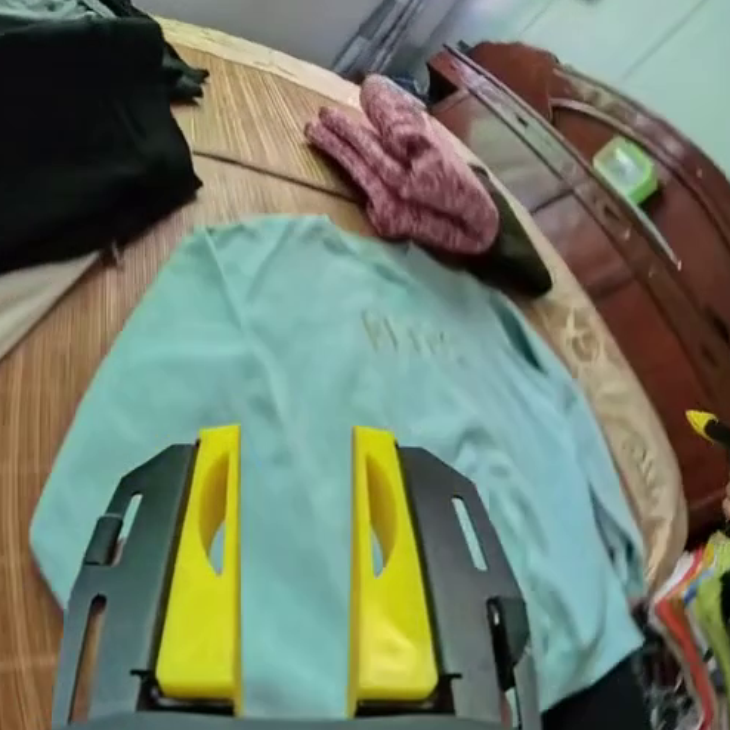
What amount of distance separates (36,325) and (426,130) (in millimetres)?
771

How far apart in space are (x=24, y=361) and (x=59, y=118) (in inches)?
10.80

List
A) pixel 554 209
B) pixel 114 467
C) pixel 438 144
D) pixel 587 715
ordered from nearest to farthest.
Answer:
pixel 114 467
pixel 587 715
pixel 438 144
pixel 554 209

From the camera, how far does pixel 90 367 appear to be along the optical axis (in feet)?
1.09

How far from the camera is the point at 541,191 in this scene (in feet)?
4.68

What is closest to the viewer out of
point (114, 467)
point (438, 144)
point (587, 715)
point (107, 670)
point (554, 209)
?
point (107, 670)

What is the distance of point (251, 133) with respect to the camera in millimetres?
790

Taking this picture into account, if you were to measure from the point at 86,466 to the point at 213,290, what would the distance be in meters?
0.28

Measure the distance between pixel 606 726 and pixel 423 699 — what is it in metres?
0.64

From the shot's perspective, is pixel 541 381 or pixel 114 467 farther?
pixel 541 381

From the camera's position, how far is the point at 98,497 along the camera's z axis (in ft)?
0.78

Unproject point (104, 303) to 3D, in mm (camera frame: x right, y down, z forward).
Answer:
(-268, -74, 382)

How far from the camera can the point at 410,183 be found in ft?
2.37

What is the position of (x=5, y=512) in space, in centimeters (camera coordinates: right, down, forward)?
(-26.4, 10.0, 21.7)

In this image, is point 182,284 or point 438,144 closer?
point 182,284

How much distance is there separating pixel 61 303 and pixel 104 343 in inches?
2.73

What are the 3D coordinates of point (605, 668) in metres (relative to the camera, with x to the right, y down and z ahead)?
(0.379, 0.416, 0.456)

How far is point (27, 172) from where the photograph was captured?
308 millimetres

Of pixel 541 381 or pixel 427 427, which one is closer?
pixel 427 427

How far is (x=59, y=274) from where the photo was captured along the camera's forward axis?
0.35m

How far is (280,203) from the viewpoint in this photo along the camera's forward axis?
67.4cm

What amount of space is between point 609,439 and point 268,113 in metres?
1.14

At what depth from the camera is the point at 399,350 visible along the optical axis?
2.002 feet
